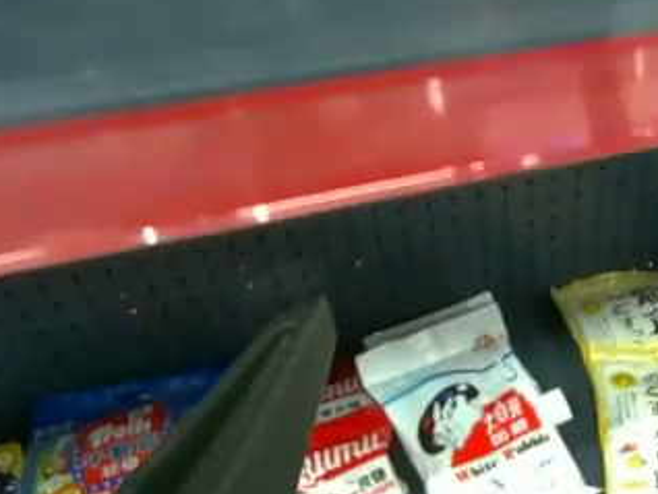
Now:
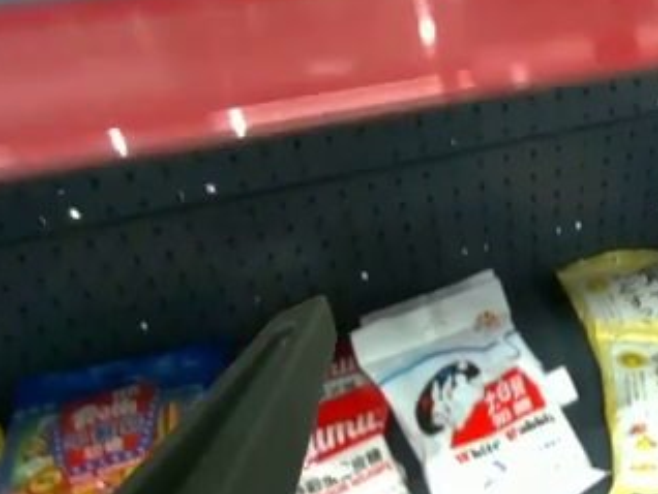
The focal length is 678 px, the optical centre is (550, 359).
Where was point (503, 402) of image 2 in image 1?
[501, 422]
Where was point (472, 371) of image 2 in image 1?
[472, 392]
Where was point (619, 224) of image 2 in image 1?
[612, 246]
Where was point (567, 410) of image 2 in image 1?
[562, 429]
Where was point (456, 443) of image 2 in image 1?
[456, 462]
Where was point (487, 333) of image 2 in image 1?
[485, 355]
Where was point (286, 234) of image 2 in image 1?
[294, 261]
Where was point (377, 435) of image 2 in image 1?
[381, 454]
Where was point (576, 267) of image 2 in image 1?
[570, 288]
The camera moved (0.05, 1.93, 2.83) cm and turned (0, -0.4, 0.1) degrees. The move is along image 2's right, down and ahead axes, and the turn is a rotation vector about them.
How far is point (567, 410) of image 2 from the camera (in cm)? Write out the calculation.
Match in image 1: (562, 429)
Lens distortion: small
With the camera's turn undone = (562, 429) rotated by (0, 0.4, -0.1) degrees = (567, 429)
Disparity in y = 429 - 410 = 19 px
Pixels from centre = 429 - 359 = 70 px
Depth = (focal length · move down - pixels from centre · move ahead) / disparity = (678 · 1.93 - 70 · 2.83) / 19 = (1308.54 - 198.1) / 19 = 1110.44 / 19 = 58.4 cm
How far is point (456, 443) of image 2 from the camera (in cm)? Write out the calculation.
Match in image 1: (456, 462)
Lens distortion: small
With the camera's turn undone = (456, 462) rotated by (0, 0.4, -0.1) degrees = (461, 462)
Disparity in y = 462 - 443 = 19 px
Pixels from centre = 462 - 359 = 103 px
Depth = (focal length · move down - pixels from centre · move ahead) / disparity = (678 · 1.93 - 103 · 2.83) / 19 = (1308.54 - 291.49) / 19 = 1017.05 / 19 = 53.5 cm
